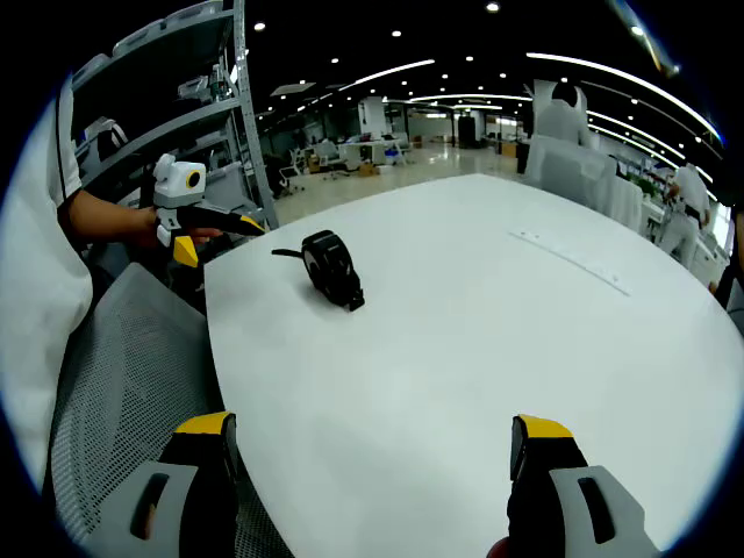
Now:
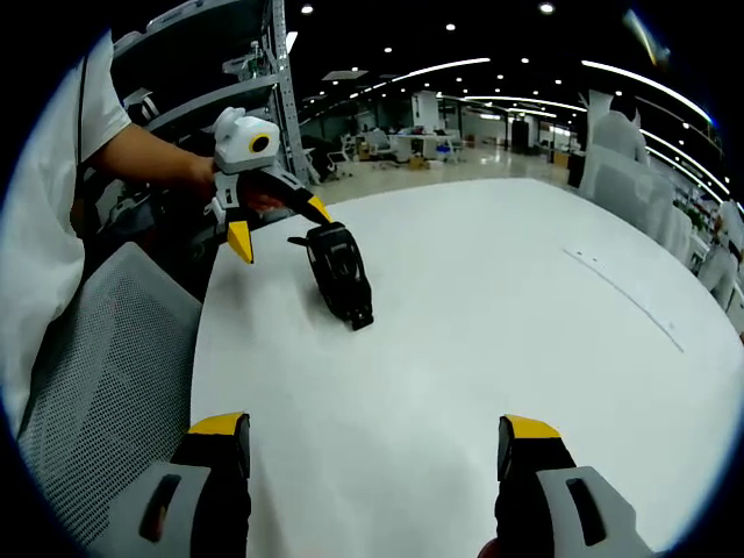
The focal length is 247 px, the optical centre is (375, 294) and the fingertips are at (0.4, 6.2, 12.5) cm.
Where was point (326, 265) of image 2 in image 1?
[324, 262]
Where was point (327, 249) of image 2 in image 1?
[324, 250]
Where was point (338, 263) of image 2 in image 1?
[335, 260]
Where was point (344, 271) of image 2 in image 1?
[340, 265]
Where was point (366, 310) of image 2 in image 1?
[358, 294]
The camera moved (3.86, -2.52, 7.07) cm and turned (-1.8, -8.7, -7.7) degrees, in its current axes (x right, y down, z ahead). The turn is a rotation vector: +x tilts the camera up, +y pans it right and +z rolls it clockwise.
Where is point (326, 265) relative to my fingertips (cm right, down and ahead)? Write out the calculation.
Same point in image 1: (324, 262)
Lens distortion: small
With the camera's turn undone = (324, 262) rotated by (1.8, 8.7, 7.7) degrees = (367, 251)
Parallax in x = 367 - 326 = 41 px
Pixels from centre = 367 - 375 = -8 px
Depth = (focal length · move right - pixels from centre · move ahead) / parallax = (247 · 3.86 - (-8) · 7.07) / 41 = (953.42 - (-56.56)) / 41 = 1009.98 / 41 = 24.6 cm
Right of the camera ≈ -5.0 cm
Down from the camera ≈ -3.0 cm
From the fingertips = (right, down, depth) - fingertips = (-5.0, -3.0, 24.6) - (0.4, 6.2, 12.5) = (-5.4, -9.2, 12.1) cm
If I closed now, would that point be between the fingertips? no
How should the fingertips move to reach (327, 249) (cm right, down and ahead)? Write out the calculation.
Same point in image 1: (324, 250)
Lens distortion: small
With the camera's turn undone = (324, 250) rotated by (1.8, 8.7, 7.7) degrees = (369, 239)
Parallax in x = 369 - 327 = 42 px
Pixels from centre = 369 - 375 = -6 px
Depth = (focal length · move right - pixels from centre · move ahead) / parallax = (247 · 3.86 - (-6) · 7.07) / 42 = (953.42 - (-42.42)) / 42 = 995.84 / 42 = 23.7 cm
Right of the camera ≈ -4.7 cm
Down from the camera ≈ -4.5 cm
From the fingertips = (right, down, depth) - fingertips = (-4.7, -4.5, 23.7) - (0.4, 6.2, 12.5) = (-5.1, -10.7, 11.2) cm
If I closed now, would that point be between the fingertips? no
